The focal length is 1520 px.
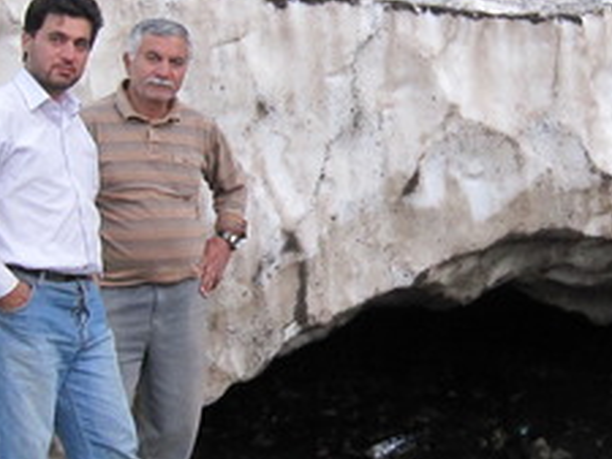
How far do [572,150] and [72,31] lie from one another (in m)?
1.87

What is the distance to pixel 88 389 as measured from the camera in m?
3.93

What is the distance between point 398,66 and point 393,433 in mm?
1845

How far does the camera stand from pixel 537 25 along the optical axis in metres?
4.93

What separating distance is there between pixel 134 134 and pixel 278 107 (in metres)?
0.80

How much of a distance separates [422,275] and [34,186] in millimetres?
1555

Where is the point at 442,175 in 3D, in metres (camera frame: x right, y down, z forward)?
(0.44, -0.17, 4.84)

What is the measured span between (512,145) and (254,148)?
0.85 metres

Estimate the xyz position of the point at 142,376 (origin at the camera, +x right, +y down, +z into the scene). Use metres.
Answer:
(-0.45, 0.41, 4.29)

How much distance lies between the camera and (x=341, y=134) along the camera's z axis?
15.7 feet

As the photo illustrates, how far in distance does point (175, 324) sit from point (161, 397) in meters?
0.22

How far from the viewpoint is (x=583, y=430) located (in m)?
5.66

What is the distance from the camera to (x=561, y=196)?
489 centimetres

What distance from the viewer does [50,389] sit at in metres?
3.82

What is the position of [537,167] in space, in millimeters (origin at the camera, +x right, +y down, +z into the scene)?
(750, -203, 4877)

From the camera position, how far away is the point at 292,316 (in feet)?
15.5

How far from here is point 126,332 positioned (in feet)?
13.5

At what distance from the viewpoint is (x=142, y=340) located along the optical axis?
4.14 m
